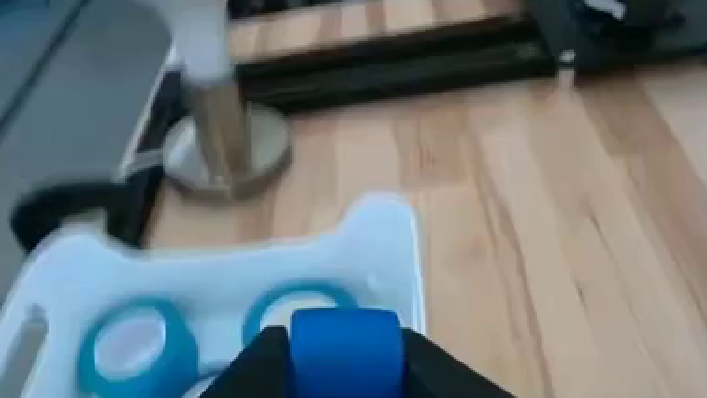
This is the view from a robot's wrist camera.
1. Which one's further back, the surface at <642, 51> or the white bin seen at <358, 253>? Answer in a sentence.
Out of the surface at <642, 51> and the white bin seen at <358, 253>, the one further from the camera is the surface at <642, 51>.
2. Compute the depth difference, the surface at <79, 42> minus the surface at <391, 51>. Roughly is fine. Answer in a sentence.
The difference in camera distance, the surface at <79, 42> minus the surface at <391, 51>, is 221 cm.
3. How far back from the lens is the surface at <230, 118>? Roughly is fine. Answer in a sentence.
The scene depth at the surface at <230, 118> is 43 cm.
4. Let me know the depth of the surface at <664, 19>. Roughly is fine. Answer in a sentence.
The distance from the camera to the surface at <664, 19> is 45 cm.
5. Who's closer to the camera, the surface at <702, 383> or the surface at <64, 109>? Answer in a sentence.
Of the two, the surface at <702, 383> and the surface at <64, 109>, the one nearest the camera is the surface at <702, 383>.
